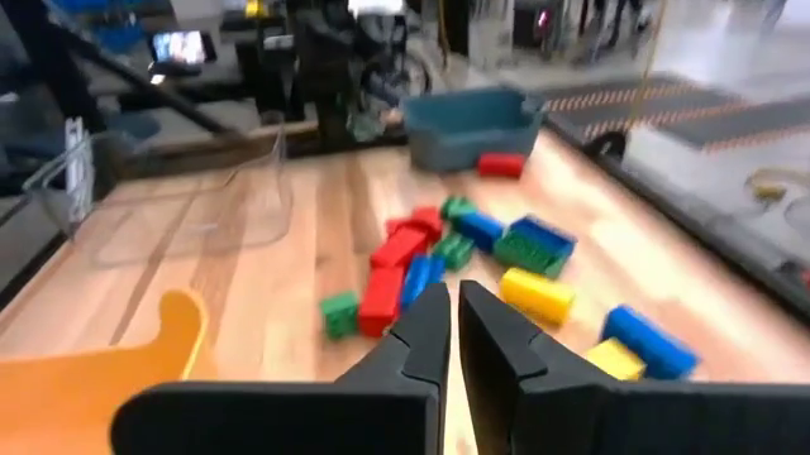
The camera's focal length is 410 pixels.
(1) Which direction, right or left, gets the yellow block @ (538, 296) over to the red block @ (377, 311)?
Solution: left
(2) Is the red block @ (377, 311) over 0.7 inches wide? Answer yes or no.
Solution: Yes
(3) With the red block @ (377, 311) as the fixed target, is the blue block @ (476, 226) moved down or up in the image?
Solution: down
